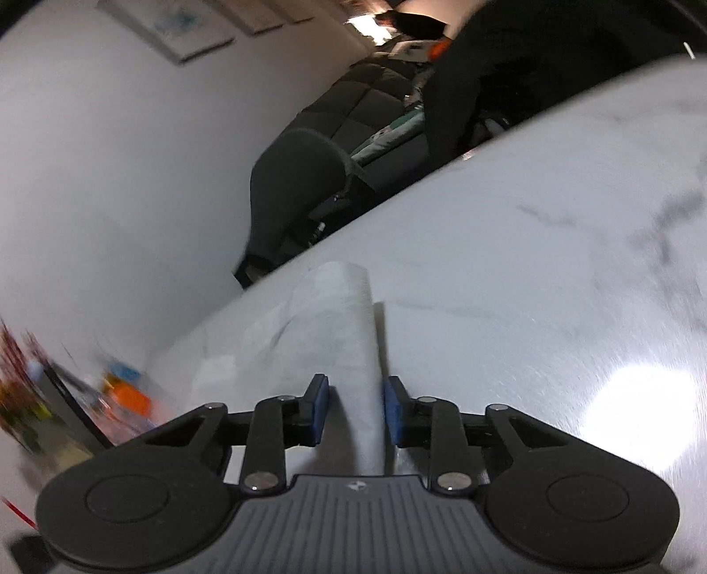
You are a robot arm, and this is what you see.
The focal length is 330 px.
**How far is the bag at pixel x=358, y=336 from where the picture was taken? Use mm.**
151

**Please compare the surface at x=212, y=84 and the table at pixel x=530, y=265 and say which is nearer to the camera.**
table at pixel x=530, y=265

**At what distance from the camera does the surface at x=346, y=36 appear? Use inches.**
99.9

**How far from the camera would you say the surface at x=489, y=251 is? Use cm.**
17.9

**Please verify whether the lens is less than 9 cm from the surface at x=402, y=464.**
no

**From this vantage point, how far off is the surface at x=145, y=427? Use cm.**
39.3

